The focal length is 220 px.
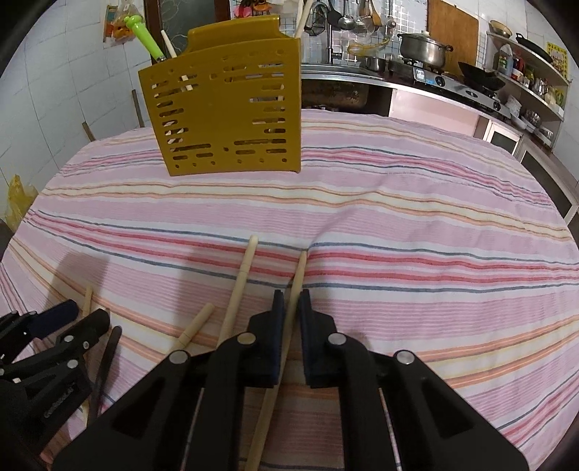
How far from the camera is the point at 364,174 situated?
207mm

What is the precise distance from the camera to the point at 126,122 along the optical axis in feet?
3.82

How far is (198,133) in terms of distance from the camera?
0.612 ft

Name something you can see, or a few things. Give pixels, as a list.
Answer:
- pot (423, 47)
- green-handled utensil (145, 36)
- dark thin utensil (105, 362)

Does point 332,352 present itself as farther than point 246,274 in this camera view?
No

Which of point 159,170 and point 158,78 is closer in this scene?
point 158,78

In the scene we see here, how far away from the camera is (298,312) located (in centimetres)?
12.0

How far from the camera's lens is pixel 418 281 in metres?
0.13

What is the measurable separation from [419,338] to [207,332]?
12.3 centimetres

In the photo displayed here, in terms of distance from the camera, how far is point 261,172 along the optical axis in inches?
8.50

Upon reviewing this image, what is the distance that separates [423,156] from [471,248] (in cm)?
14.2

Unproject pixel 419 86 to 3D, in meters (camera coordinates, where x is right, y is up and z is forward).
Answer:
(0.565, 0.666, 0.685)

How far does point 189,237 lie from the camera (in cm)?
16.1

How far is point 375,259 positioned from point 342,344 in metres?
0.08

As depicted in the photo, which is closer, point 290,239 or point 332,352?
point 332,352

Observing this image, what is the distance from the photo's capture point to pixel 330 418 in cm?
8.2

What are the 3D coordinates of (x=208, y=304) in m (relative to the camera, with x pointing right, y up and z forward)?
(-0.049, -0.040, 0.125)

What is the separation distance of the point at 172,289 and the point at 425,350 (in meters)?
0.16
